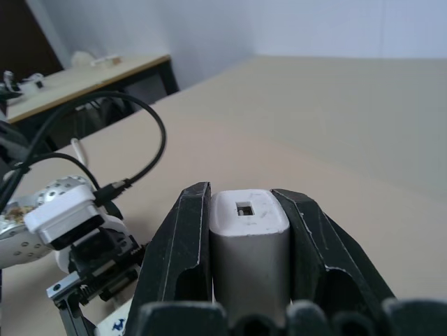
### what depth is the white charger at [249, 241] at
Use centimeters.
around 7.1 cm

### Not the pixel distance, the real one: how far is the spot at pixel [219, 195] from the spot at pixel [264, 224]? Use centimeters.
around 2.2 cm

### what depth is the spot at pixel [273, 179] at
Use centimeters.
around 35.8 cm

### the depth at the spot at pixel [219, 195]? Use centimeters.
around 9.1 cm

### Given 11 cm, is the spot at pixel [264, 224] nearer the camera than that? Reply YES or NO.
YES

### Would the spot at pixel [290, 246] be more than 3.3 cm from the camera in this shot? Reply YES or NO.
YES

